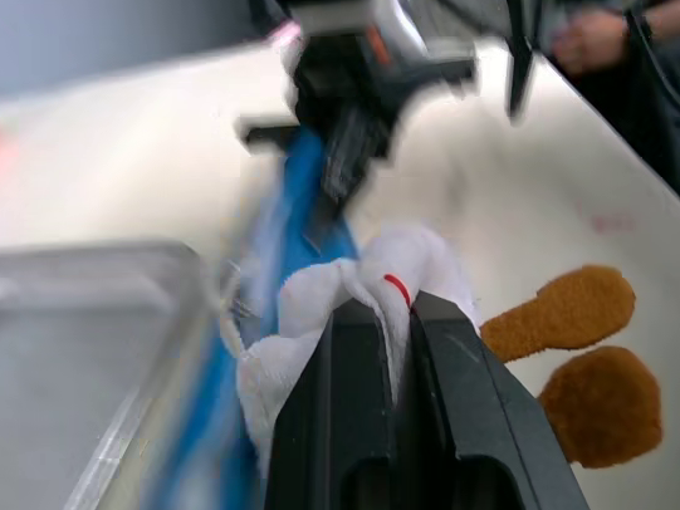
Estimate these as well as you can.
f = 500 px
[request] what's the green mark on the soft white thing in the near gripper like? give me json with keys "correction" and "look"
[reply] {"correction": "the mark is red, not green", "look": "a short curved line"}
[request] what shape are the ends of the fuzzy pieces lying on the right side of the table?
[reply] rounded
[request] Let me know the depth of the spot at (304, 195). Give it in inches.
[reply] 6.8 inches
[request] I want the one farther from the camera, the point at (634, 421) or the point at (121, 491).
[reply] the point at (121, 491)
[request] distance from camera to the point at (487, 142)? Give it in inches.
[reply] 13.2 inches
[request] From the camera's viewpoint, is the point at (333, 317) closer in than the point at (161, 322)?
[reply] yes
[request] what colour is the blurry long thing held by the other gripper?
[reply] bright blue
